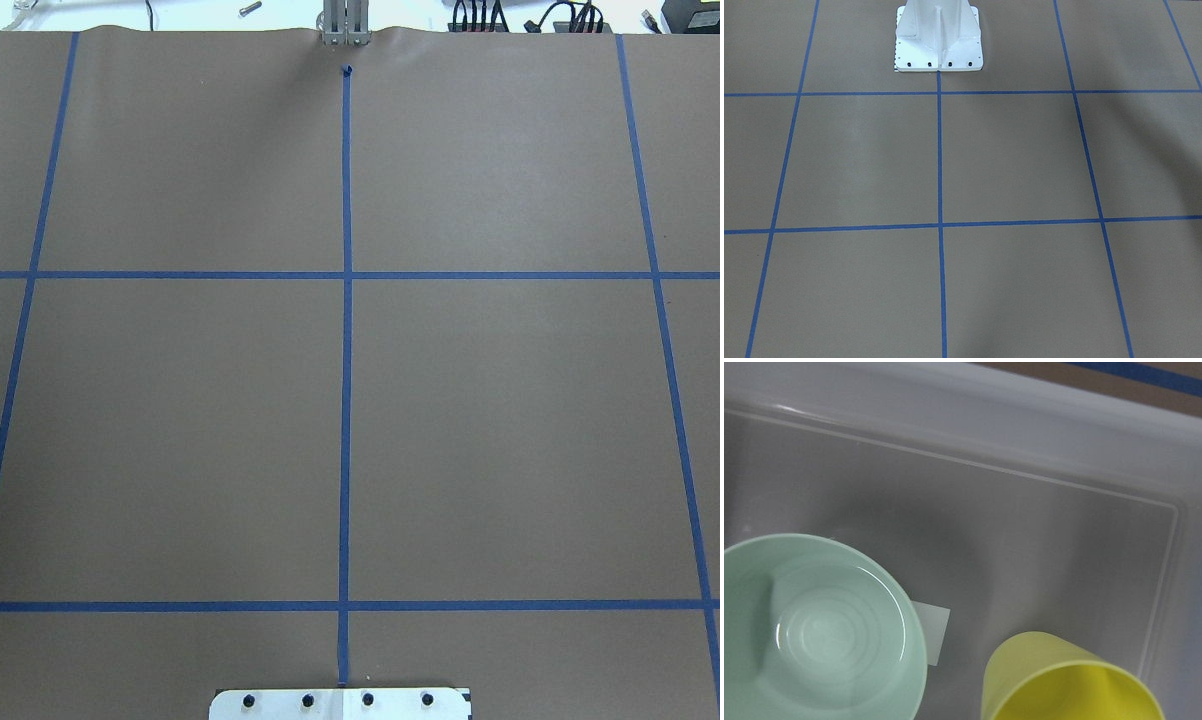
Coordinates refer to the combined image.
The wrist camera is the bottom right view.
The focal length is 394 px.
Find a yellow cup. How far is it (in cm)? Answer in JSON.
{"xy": [1075, 701], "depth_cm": 21.8}
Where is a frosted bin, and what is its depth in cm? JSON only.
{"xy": [1063, 422], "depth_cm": 15.5}
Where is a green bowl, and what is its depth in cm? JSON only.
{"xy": [817, 642], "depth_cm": 22.6}
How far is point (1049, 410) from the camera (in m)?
0.143
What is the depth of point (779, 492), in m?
0.219
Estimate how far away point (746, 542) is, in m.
0.175
